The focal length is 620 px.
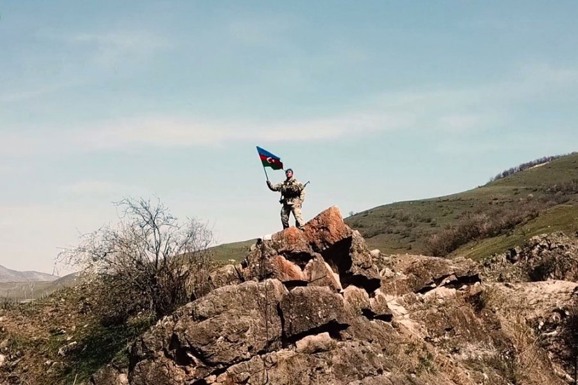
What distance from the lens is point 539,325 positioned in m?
19.1

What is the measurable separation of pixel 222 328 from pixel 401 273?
22.5ft

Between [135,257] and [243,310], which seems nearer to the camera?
[243,310]

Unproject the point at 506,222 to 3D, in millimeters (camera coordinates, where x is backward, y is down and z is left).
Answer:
(-49625, 2396, -17445)

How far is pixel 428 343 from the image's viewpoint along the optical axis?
1658cm

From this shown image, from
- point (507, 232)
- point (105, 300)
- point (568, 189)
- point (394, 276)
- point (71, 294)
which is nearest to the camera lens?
point (394, 276)

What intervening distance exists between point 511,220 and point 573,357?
32.9 meters

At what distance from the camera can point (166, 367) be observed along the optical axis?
13.9 meters

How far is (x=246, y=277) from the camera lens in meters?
15.8

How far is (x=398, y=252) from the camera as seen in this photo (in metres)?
58.0

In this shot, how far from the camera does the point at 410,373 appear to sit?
14523 millimetres

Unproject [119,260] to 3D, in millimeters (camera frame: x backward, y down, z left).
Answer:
(-20250, 2219, 5562)

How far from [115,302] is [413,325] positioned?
411 inches

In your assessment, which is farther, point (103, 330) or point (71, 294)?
point (71, 294)

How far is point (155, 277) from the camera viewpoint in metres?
19.5

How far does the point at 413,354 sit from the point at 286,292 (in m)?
3.58

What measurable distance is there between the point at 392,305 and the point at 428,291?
1288 mm

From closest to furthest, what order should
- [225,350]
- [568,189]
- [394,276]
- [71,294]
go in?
[225,350], [394,276], [71,294], [568,189]

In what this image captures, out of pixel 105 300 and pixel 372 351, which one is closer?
pixel 372 351

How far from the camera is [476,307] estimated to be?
18.1m

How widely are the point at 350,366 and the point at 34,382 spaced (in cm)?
1172

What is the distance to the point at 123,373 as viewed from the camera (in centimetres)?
1545

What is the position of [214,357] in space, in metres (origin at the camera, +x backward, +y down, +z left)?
(-13.62, 3.63, 1.65)
